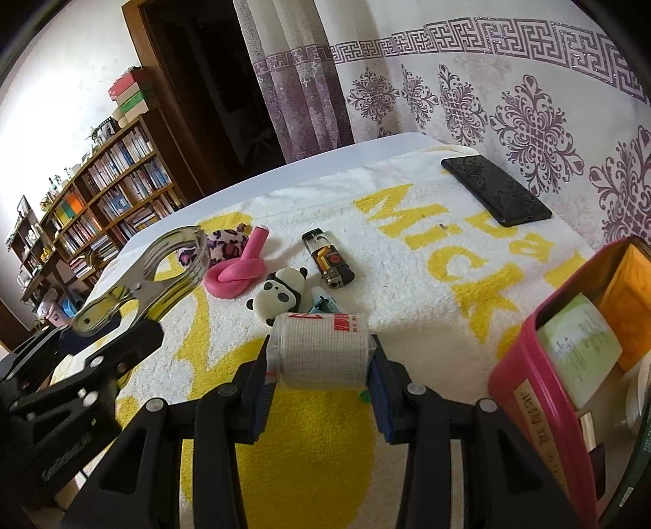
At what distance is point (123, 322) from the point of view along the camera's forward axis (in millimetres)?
254

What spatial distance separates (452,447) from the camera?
0.087 m

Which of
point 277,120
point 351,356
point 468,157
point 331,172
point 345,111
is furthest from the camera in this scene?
point 277,120

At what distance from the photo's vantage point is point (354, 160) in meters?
0.394

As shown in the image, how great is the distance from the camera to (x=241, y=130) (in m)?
2.663

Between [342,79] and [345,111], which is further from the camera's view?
[345,111]

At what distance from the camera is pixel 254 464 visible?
112 millimetres

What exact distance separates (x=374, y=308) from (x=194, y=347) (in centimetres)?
15.5

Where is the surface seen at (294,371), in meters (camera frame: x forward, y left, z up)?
(0.099, 0.011, -0.039)

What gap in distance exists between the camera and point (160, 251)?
13.5cm

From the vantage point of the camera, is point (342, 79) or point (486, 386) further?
point (342, 79)

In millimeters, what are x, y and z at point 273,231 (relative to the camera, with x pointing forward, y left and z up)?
(288, 56, 55)

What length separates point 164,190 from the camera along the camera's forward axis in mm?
1301

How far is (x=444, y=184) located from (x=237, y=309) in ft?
0.881

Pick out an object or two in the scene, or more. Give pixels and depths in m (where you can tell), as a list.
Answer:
- white gauze roll (324,350): 0.099 m
- pink container (541,411)

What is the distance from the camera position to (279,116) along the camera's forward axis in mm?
617

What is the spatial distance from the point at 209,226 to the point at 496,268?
1.244ft

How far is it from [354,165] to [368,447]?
0.387 metres
